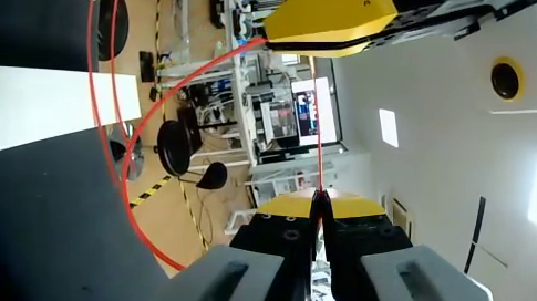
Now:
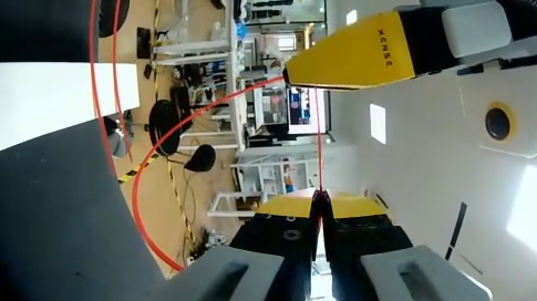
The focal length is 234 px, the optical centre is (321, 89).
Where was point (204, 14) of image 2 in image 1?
[205, 35]
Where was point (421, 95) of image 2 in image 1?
[427, 90]
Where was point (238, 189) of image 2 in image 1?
[254, 206]
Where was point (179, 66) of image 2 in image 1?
[185, 88]
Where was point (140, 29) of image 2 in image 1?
[142, 53]
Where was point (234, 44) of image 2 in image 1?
[237, 61]
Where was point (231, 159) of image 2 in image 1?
[245, 177]
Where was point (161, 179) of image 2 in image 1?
[174, 200]
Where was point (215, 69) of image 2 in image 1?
[221, 88]
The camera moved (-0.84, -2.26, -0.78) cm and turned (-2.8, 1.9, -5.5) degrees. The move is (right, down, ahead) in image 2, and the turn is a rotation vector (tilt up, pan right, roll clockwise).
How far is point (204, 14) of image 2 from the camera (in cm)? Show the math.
In image 1: (205, 35)
Lens distortion: too large to triangulate
Depth ~ 299.7 cm
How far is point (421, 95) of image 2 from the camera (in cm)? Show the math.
In image 1: (427, 90)
Lens distortion: too large to triangulate
Depth ~ 252.5 cm
